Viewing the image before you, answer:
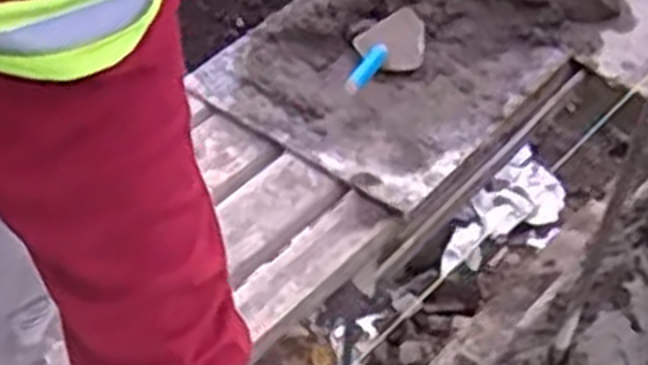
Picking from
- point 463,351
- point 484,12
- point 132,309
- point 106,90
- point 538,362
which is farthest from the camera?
point 484,12

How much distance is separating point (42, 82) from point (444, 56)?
4.576 feet

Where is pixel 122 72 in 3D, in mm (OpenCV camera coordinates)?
(-84, -46, 443)

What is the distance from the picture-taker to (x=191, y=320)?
492 mm

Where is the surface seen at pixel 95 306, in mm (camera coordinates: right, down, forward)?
(-105, 57, 492)

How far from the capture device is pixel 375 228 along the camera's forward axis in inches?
60.90

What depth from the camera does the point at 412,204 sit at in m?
1.557

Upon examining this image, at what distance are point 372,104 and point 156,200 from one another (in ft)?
4.152

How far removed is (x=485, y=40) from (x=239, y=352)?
1.343m

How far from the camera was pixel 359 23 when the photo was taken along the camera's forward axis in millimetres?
1808

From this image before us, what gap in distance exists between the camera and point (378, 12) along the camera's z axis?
6.141 ft

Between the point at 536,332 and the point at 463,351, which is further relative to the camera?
the point at 463,351

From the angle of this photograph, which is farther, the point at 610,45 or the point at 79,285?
the point at 610,45

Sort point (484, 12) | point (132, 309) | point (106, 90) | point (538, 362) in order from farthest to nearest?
point (484, 12)
point (538, 362)
point (132, 309)
point (106, 90)

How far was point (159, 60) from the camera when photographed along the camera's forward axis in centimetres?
45.6

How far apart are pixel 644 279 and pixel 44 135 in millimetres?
680

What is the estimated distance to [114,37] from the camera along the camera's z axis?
16.87 inches

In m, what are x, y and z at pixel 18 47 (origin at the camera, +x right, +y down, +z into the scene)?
(-0.119, -0.053, 0.415)

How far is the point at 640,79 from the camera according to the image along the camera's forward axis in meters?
1.780

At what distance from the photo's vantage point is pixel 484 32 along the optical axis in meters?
1.783

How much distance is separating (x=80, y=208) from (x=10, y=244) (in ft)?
0.739

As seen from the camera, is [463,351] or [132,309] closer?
[132,309]

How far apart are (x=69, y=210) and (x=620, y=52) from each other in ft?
4.900
